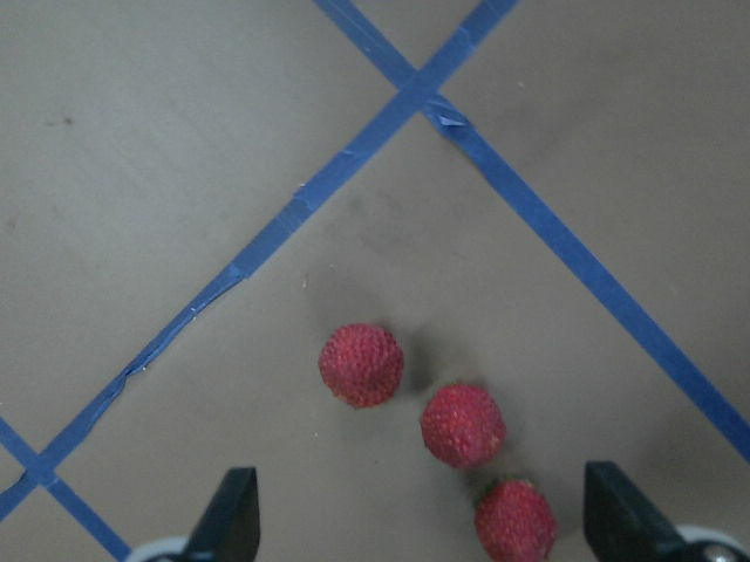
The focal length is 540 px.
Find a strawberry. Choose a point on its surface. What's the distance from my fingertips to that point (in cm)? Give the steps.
Where the fingertips would meet: at (418, 478), depth ≈ 16.0 cm
Strawberry: at (360, 362), depth ≈ 19.2 cm
Forward = object depth − fingertip depth = 19.2 − 16.0 = 3.2 cm
Right of the fingertips ≈ -1.8 cm
Down from the fingertips ≈ -3.0 cm
Straight-line distance = √(forward² + right² + down²) = √(3.2² + (-1.8)² + (-3.0)²) = 4.7 cm
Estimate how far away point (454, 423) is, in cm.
19.6
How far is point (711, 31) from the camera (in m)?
0.19
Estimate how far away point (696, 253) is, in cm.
20.5
